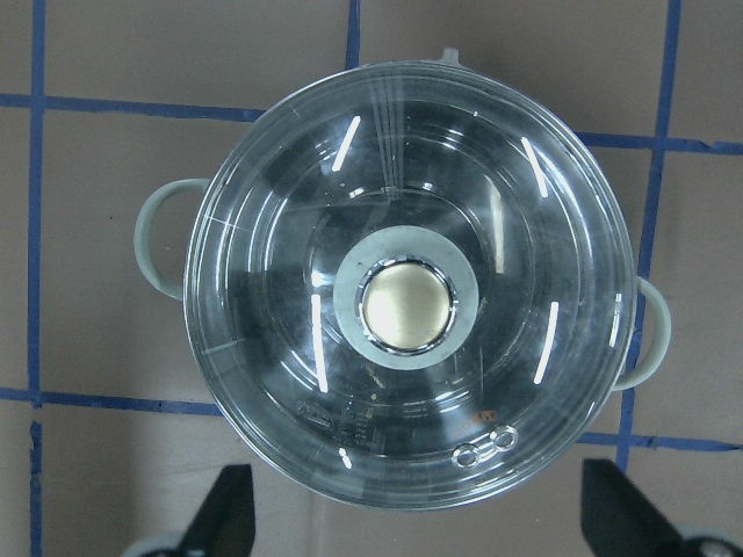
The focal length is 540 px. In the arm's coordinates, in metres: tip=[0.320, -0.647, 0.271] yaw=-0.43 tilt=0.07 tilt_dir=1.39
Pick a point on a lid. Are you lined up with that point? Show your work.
Lid: at (411, 287)
Where the gripper would land: (396, 335)
Gap right in the image ≈ 0.003 m
Gap up in the image ≈ 0.050 m
Image right, in the arm's axes = (cos(yaw), sin(yaw)) = (cos(-0.43), sin(-0.43)) = (0.909, -0.417)
Image up, in the arm's axes = (-sin(yaw), cos(yaw)) = (0.417, 0.909)
Move = gap right × image right + gap up × image up = 0.003 × (0.909, -0.417) + 0.050 × (0.417, 0.909) = (0.024, 0.044) m
Target = tip + move = (0.320, -0.647) + (0.024, 0.044) = (0.344, -0.603) m
Distance to move = √(0.024² + 0.044²) = 0.050 m
Lined up (within 0.02 m)? 0.050 ≥ 0.02, so no
